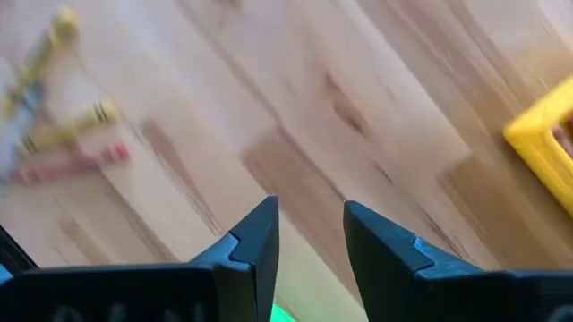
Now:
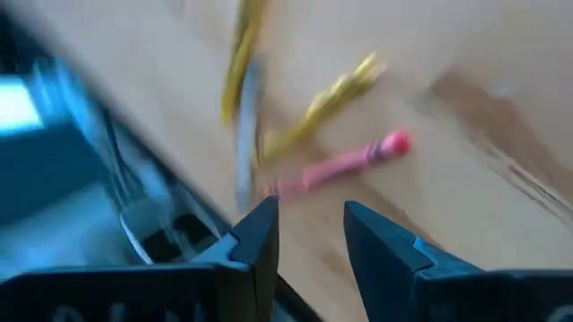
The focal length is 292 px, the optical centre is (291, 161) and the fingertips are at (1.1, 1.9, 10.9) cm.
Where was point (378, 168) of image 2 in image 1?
[109, 165]
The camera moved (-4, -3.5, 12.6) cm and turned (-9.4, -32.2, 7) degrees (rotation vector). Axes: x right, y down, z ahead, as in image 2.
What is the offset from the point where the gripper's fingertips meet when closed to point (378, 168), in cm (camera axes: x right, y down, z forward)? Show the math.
In image 1: (109, 165)
Lens distortion: small
With the camera's turn undone = (109, 165) rotated by (9.4, 32.2, -7) degrees = (291, 128)
Shift in x = 291 - 378 = -87 px
Pixels from centre = 291 - 291 = 0 px
Depth = (focal length * move right - pixels from centre * move ahead) / shift = (292 * (-4) - 0 * 12.6) / (-87) = (-1168 - 0) / (-87) = -1168 / (-87) = 13.4 cm
Right of the camera = (x - centre x) * depth / focal length = (378 - 291) * 13.4 / 292 = 4.0 cm
Down from the camera = (y - centre y) * depth / focal length = (168 - 161) * 13.4 / 292 = 0.3 cm
Offset = (right, down, depth) - fingertips = (4.0, 0.3, 13.4) - (1.1, 1.9, 10.9) = (2.9, -1.6, 2.5) cm
Would closing now pinch that exact spot? no
